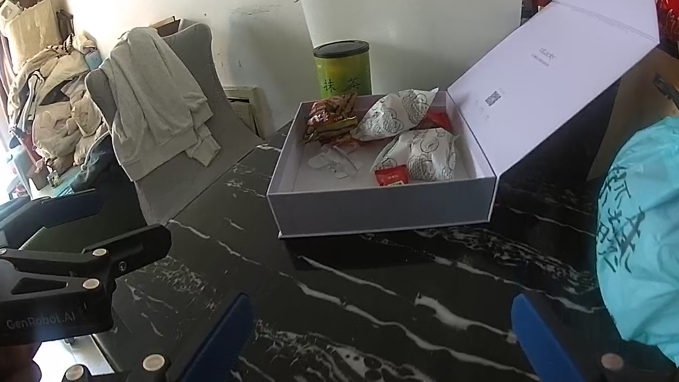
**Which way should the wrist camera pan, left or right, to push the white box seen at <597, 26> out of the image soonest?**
left

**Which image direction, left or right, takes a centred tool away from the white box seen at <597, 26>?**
left

